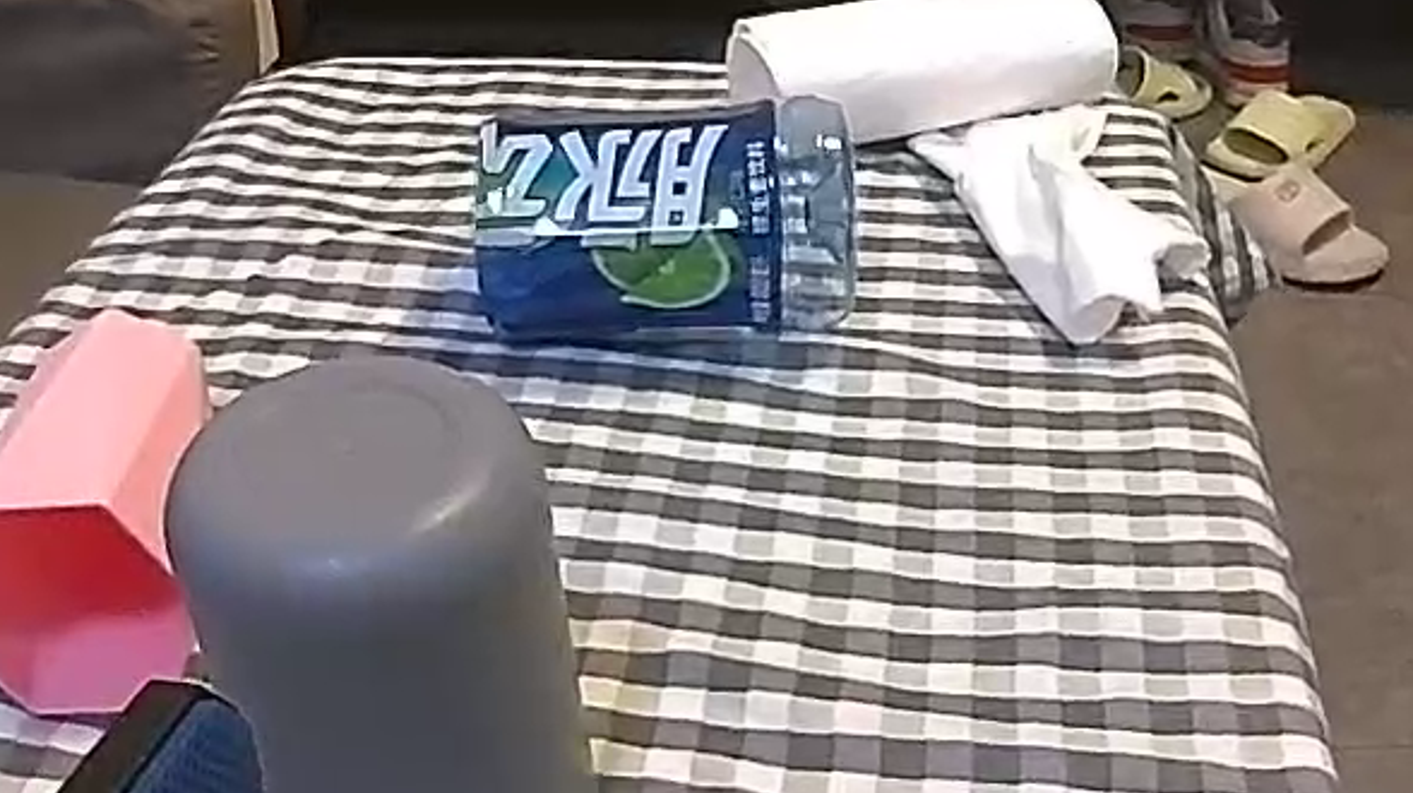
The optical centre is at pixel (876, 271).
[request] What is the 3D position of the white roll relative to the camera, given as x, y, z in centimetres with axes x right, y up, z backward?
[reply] [3.3, 8.2, -55.1]
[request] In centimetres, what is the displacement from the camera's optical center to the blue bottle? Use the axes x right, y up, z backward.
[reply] [-7.6, 1.3, -41.4]
